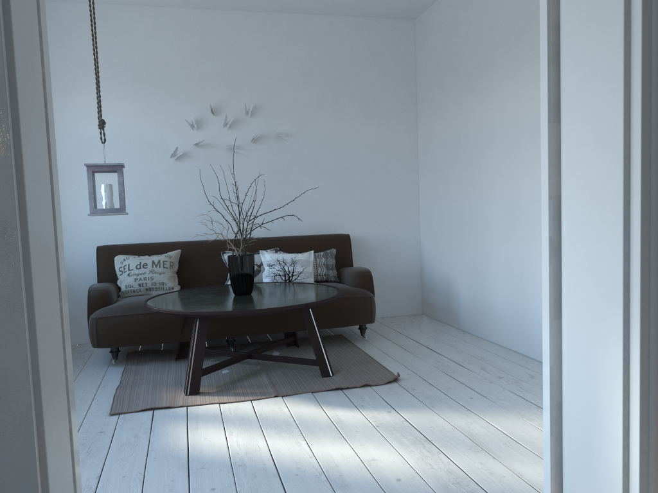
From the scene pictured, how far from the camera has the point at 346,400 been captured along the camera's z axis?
312cm

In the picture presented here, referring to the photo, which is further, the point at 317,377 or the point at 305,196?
the point at 305,196

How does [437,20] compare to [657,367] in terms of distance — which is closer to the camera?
[657,367]

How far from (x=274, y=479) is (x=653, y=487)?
4.44 feet

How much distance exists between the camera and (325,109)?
5.21 meters

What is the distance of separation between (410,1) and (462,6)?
585 millimetres

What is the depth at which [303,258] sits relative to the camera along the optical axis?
470cm

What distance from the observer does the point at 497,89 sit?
407 cm

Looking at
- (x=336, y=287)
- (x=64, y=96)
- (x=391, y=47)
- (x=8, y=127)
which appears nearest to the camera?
(x=8, y=127)

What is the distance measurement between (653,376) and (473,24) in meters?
3.63

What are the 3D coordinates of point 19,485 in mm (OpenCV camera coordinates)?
(-531, 393, 979)

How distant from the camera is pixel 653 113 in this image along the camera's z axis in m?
1.30

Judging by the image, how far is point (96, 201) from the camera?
3498 mm

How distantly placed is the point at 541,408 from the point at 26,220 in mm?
2615

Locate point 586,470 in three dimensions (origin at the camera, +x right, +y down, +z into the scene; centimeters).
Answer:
(69, 57, 153)

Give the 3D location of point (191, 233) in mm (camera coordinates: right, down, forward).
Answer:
(-1205, -201, 4981)

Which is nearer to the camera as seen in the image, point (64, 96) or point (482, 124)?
point (482, 124)

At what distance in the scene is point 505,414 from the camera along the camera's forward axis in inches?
112

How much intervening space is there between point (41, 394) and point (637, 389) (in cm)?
131

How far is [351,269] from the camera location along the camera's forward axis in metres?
4.75

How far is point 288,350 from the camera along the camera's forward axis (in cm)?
429

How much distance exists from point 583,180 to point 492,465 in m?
1.31

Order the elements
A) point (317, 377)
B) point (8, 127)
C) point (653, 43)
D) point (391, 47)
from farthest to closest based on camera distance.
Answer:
point (391, 47), point (317, 377), point (653, 43), point (8, 127)
